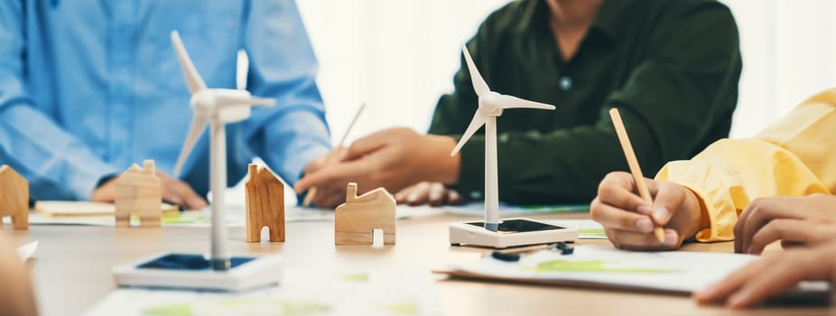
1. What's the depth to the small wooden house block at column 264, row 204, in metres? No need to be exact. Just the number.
1.13
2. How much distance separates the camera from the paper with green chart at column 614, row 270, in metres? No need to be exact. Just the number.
0.89
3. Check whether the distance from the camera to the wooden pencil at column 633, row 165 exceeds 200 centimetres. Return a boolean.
False
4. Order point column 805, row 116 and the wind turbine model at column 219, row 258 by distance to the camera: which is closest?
wind turbine model at column 219, row 258
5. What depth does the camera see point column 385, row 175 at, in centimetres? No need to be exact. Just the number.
159
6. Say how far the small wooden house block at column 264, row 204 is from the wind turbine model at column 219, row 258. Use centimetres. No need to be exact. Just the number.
28
